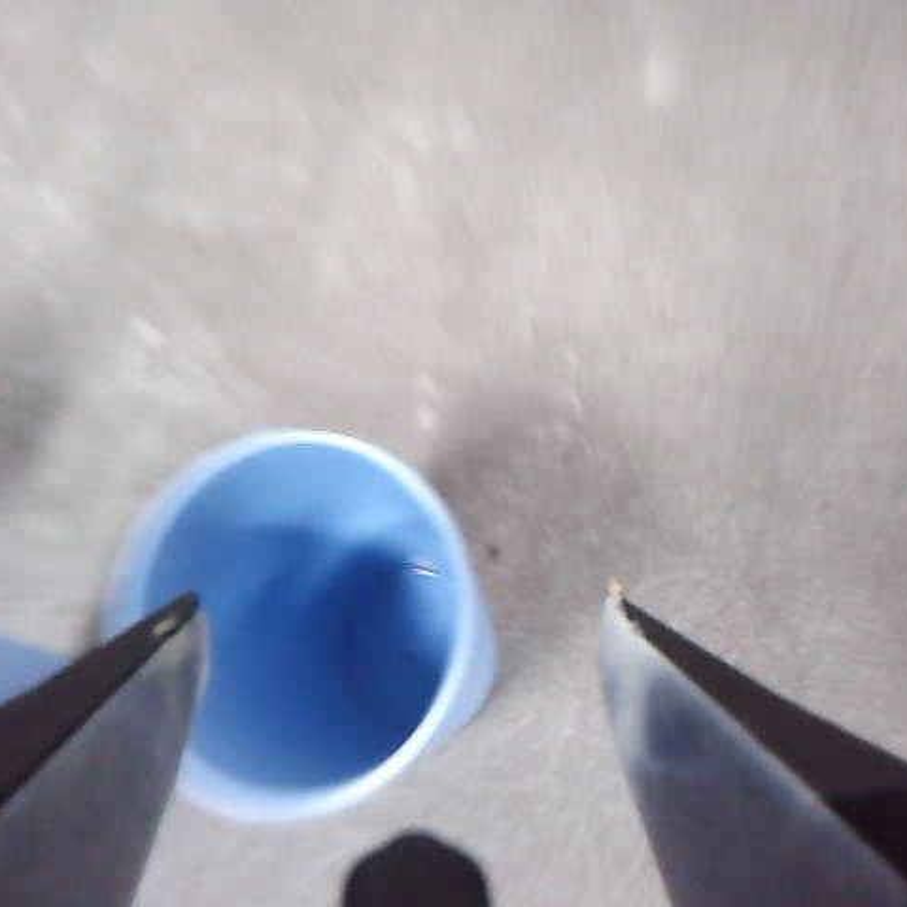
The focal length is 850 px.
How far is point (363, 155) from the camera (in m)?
0.34
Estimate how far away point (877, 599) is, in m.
0.25
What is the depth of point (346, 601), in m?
0.28
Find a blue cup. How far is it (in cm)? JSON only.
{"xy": [322, 556], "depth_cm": 25.6}
